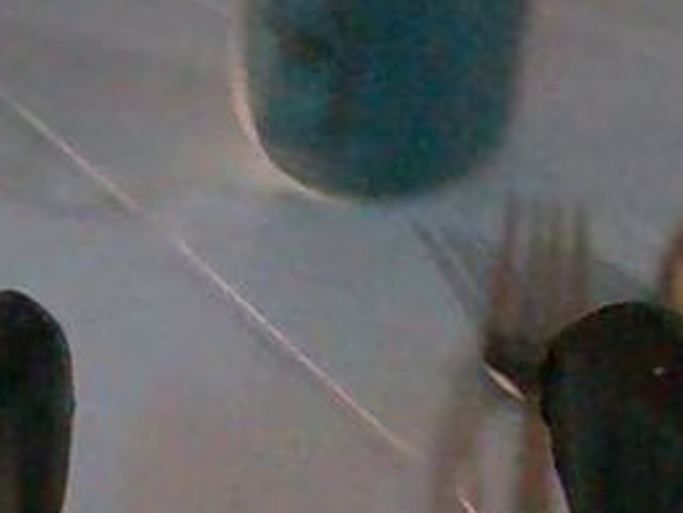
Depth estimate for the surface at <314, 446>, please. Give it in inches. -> 7.6in
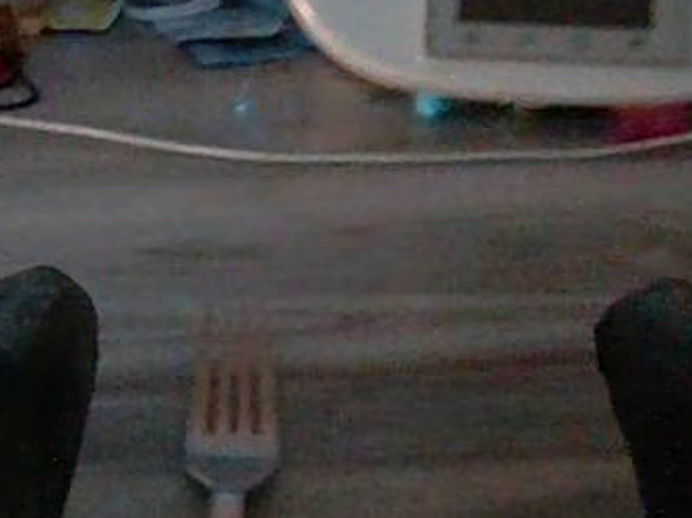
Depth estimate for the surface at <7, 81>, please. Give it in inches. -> 16.4in
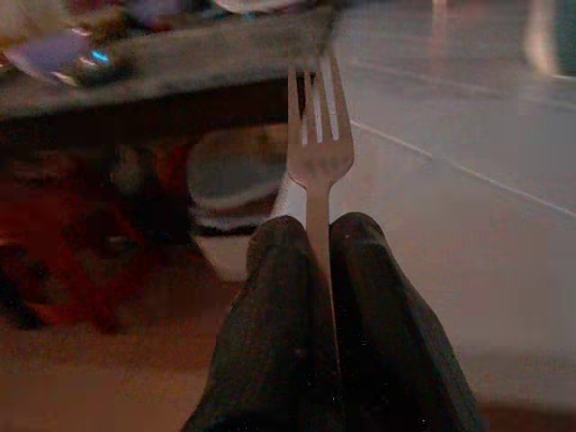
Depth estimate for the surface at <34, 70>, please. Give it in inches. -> 22.8in
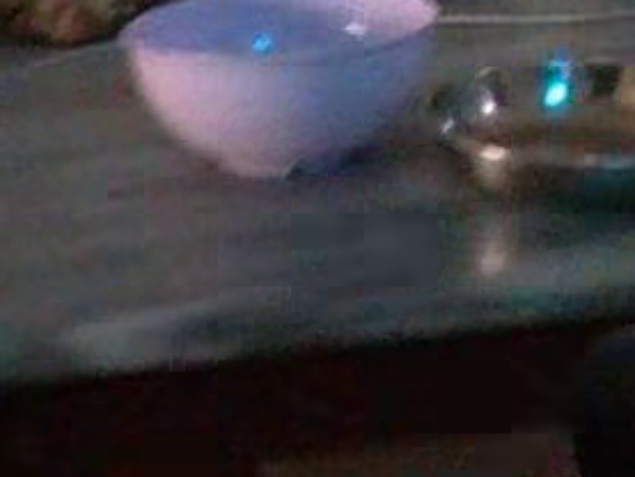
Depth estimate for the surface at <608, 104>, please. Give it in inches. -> 16.7in
